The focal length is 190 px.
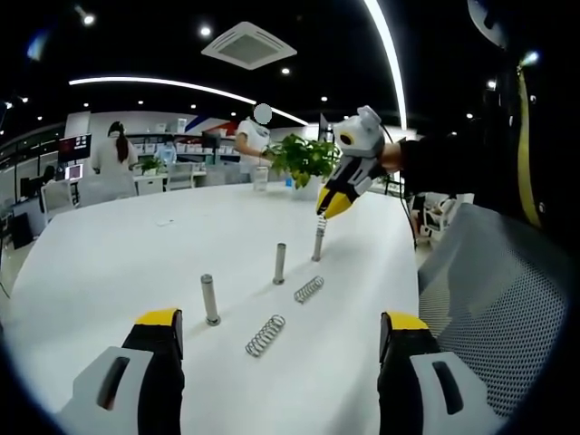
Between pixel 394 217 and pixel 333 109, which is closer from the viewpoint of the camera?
pixel 394 217

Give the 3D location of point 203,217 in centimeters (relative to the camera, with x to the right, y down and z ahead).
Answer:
(-25.3, -2.4, 54.6)

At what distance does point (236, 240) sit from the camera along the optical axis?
400 mm

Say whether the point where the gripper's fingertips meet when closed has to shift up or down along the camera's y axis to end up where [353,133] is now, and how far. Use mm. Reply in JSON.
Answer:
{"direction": "up", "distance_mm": 204}

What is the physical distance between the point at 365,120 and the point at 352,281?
0.256 meters

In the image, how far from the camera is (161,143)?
3888 mm

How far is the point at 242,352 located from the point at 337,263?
0.238 meters

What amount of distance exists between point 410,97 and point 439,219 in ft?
8.677

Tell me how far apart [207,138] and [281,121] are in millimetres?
2876

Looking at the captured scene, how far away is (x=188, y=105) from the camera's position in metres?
4.267

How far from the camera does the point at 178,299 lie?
200mm

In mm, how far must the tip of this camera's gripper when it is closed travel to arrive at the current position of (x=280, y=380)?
71

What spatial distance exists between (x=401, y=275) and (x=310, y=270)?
0.567 ft

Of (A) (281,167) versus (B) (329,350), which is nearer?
(B) (329,350)

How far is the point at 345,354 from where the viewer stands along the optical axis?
149 mm

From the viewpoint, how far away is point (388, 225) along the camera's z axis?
0.633 meters

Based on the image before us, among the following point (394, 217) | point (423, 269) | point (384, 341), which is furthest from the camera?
point (394, 217)

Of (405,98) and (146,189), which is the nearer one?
(146,189)

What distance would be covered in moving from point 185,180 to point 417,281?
317.7cm

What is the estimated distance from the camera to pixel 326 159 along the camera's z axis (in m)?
0.855

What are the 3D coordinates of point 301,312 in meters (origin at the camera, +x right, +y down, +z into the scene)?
(0.017, 0.103, 0.210)

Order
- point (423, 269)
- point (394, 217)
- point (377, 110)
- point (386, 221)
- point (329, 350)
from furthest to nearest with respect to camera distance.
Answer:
1. point (377, 110)
2. point (394, 217)
3. point (386, 221)
4. point (423, 269)
5. point (329, 350)

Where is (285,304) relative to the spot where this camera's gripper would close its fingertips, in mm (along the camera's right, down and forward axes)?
(-6, 39, 105)

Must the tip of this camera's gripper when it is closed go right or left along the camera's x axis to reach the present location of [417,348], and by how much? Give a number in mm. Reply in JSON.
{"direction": "right", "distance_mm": 56}

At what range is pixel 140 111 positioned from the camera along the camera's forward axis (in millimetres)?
3341

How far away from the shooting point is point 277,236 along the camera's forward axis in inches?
17.42

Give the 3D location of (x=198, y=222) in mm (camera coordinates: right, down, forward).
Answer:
(-245, -7, 493)
